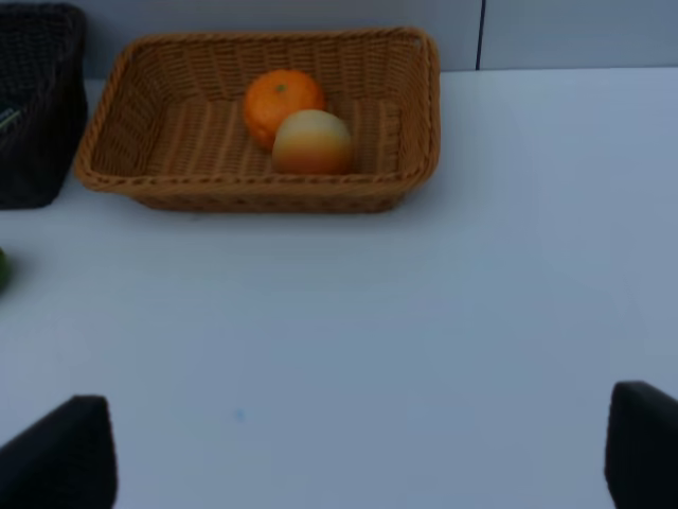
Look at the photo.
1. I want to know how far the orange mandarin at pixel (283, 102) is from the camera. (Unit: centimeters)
roughly 54.9 cm
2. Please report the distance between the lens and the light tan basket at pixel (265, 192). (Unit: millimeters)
roughly 498 mm
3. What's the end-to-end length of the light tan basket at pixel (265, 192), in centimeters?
roughly 29.7 cm
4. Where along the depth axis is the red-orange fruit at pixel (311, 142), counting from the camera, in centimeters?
roughly 50.3 cm
